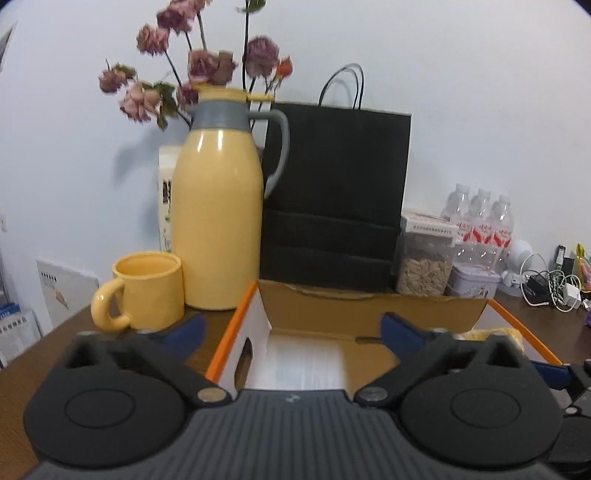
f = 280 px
The z-distance from the camera to the white sheet at 303,360 is 0.295 metres.
The distance between the lens and point 322,132 is 0.452 metres.
The distance between the lens and point 472,259 is 0.520 metres.
The distance from the camera to point 444,113 is 0.499 metres.
The real-world distance between point 241,172 and the white sheet at 303,360 is approximately 0.249 metres.
Measured from the camera, the farther of point 259,236 and point 241,172 is point 259,236.
